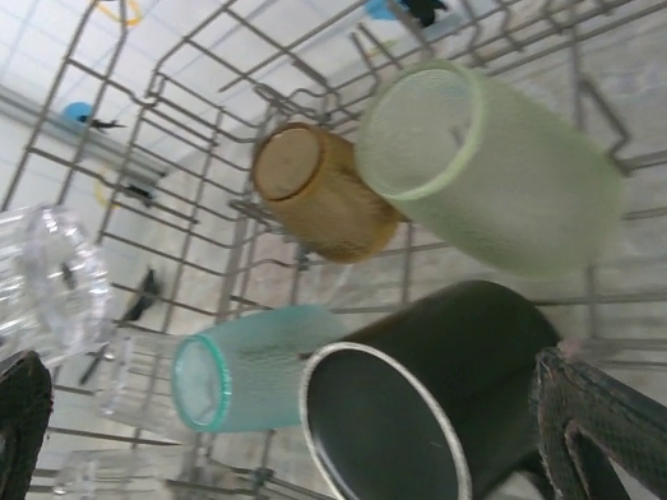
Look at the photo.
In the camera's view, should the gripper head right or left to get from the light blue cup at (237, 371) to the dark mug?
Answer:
right
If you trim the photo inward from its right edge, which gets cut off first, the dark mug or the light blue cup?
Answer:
the dark mug
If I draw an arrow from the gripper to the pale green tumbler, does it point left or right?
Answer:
right
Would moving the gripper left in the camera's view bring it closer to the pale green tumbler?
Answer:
no
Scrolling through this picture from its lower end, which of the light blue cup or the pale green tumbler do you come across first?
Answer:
the light blue cup
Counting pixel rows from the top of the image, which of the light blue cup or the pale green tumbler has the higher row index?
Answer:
the light blue cup
